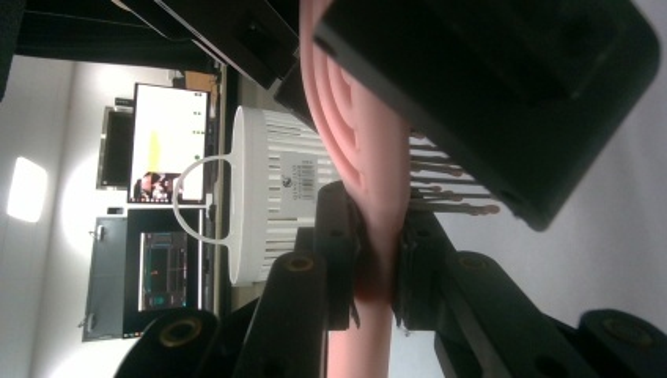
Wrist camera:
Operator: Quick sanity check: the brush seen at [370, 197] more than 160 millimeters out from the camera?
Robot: No.
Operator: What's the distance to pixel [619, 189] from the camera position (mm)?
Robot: Around 113 millimeters.
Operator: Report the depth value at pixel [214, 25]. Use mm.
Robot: Around 96 millimeters.
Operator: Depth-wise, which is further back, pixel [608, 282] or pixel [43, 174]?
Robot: Pixel [43, 174].
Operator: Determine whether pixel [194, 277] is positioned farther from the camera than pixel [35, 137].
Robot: No.
